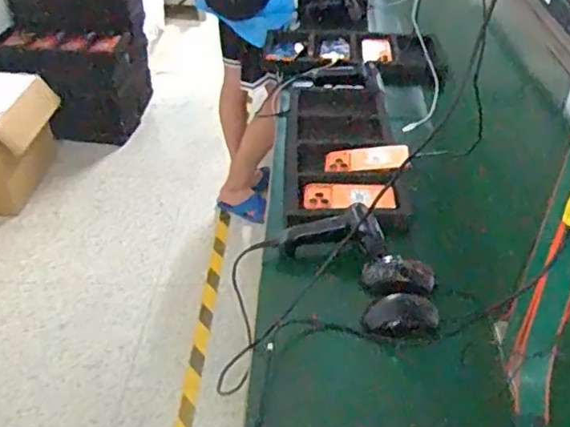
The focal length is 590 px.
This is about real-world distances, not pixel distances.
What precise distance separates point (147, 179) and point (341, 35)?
98.3 centimetres

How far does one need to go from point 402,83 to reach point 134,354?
1004mm

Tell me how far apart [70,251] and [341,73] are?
108.1cm

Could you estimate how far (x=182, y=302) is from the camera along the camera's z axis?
178.0 centimetres

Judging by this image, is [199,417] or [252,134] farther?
[252,134]

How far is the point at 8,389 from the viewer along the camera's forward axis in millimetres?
1585

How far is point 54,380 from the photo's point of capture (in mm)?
1598

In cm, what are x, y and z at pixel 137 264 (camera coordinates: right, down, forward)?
(-45.1, 15.9, 192.5)

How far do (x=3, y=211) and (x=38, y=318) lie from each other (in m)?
0.474

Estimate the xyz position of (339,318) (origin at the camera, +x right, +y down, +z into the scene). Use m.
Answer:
(0.078, 0.144, 0.813)

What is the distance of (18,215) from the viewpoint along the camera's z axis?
204.5 cm

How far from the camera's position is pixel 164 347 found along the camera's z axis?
5.474ft

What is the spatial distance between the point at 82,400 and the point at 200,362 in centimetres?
29.6

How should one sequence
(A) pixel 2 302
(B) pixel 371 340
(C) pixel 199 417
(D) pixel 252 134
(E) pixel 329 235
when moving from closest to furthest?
(B) pixel 371 340 < (E) pixel 329 235 < (C) pixel 199 417 < (A) pixel 2 302 < (D) pixel 252 134

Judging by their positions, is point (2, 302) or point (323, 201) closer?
point (323, 201)

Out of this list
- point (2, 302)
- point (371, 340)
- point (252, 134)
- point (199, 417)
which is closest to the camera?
point (371, 340)

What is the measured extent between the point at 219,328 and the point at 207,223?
0.481m

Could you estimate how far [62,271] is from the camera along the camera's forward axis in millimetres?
1879

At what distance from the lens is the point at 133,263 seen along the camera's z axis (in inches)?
75.90

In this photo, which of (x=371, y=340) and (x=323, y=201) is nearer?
(x=371, y=340)

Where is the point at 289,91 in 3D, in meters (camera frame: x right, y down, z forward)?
(0.014, -0.276, 1.329)

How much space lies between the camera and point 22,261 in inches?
75.11

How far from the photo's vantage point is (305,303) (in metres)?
0.825
